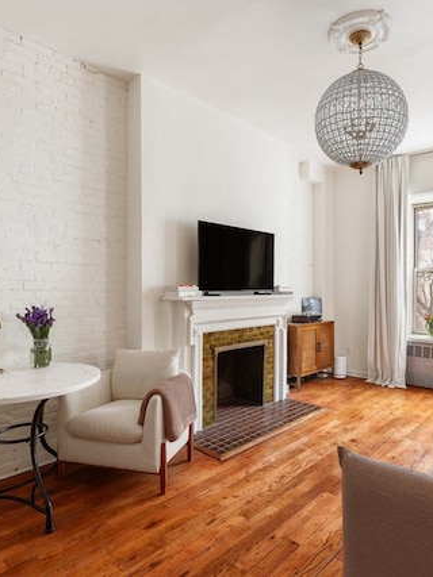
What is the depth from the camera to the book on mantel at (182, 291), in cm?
314.1
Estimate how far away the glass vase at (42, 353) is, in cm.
242.0
